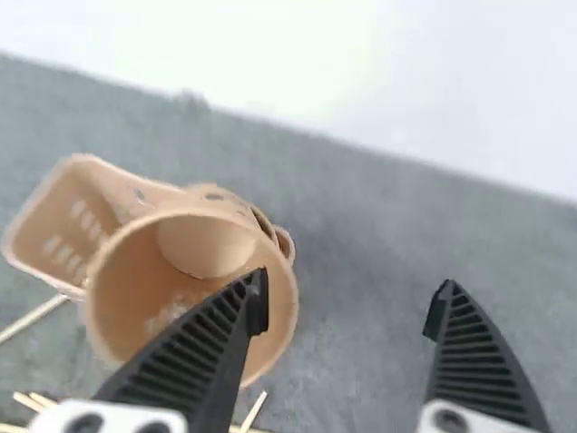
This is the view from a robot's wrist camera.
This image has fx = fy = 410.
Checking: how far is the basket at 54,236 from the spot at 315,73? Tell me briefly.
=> I'd say 293 mm.
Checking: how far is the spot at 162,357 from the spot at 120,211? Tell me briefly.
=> I'd say 250 mm.
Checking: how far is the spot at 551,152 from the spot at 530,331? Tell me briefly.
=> I'd say 214 mm.
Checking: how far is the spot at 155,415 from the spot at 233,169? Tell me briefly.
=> I'd say 396 mm.
